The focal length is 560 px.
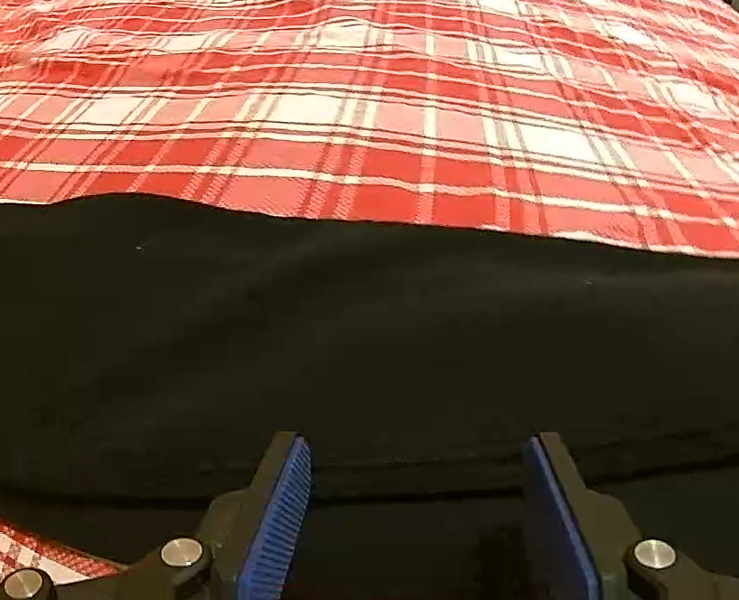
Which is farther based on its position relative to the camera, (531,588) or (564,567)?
(531,588)

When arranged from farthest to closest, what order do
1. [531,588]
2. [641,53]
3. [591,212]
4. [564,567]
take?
[641,53] → [591,212] → [531,588] → [564,567]

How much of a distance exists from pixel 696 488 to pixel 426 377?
8.8cm

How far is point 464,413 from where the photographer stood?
160 millimetres

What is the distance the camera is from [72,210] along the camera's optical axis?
268 mm

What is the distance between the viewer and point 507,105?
37.8cm

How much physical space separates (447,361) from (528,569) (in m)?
0.07

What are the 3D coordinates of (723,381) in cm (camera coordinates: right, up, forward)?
(10.4, -2.4, 13.9)

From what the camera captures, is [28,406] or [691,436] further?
[28,406]

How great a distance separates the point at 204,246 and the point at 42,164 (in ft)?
0.63

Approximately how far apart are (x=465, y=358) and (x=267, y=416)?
0.07 m

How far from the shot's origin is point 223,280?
221 mm

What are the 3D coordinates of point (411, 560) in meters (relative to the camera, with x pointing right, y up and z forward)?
(0.010, -0.067, 0.133)

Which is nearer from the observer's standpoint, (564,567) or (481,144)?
(564,567)

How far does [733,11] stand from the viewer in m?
0.80

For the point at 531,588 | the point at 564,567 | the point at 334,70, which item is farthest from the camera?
the point at 334,70

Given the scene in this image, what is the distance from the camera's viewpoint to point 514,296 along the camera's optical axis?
0.19 metres

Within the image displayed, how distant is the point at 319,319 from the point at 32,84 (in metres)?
0.44

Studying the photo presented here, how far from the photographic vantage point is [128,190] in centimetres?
29.9

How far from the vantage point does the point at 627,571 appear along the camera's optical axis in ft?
0.22

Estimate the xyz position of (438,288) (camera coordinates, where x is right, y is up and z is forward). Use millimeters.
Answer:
(25, 4, 201)

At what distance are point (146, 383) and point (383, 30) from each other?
0.43 m

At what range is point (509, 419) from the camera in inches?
6.12
